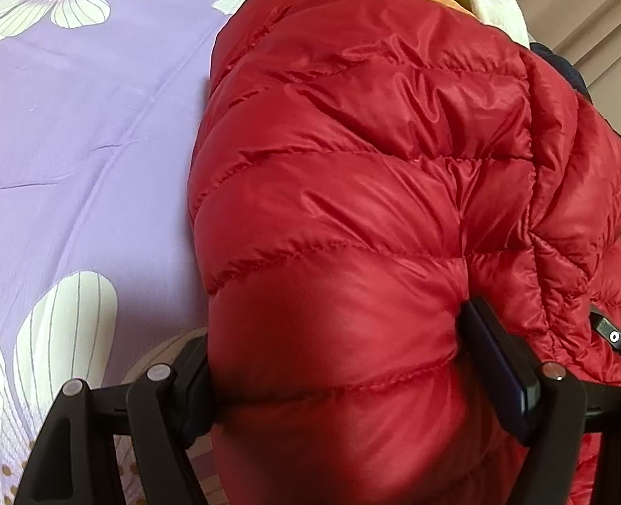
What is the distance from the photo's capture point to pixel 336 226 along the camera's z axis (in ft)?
0.29

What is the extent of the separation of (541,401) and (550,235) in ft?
0.22

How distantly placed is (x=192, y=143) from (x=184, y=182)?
3.2 cm

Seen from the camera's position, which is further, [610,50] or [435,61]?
[610,50]

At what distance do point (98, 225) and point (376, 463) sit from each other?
0.555 ft

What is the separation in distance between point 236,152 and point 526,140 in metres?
0.10

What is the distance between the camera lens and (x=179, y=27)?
0.811ft

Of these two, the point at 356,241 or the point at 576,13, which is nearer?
the point at 356,241

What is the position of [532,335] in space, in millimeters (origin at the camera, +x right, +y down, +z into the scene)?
(79, 33, 101)

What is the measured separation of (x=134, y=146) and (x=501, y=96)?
0.662 ft

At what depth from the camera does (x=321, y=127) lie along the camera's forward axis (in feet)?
0.31

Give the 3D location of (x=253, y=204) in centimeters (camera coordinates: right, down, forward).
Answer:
(-1.6, -1.3, 9.2)

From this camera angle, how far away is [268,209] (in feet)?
0.29

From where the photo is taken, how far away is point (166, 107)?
20.8cm

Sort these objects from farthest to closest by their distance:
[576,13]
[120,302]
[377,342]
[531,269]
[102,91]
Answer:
[576,13] > [102,91] > [120,302] > [531,269] > [377,342]

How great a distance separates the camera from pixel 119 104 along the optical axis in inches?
7.51

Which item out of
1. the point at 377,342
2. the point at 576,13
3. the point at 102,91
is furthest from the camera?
the point at 576,13

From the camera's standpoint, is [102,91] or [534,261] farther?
[102,91]

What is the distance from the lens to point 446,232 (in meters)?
0.10

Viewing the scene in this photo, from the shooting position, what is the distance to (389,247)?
90 mm

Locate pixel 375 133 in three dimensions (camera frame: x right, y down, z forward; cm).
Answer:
(1.9, -3.5, 9.4)

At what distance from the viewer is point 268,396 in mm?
83

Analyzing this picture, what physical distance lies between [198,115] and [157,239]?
101 mm
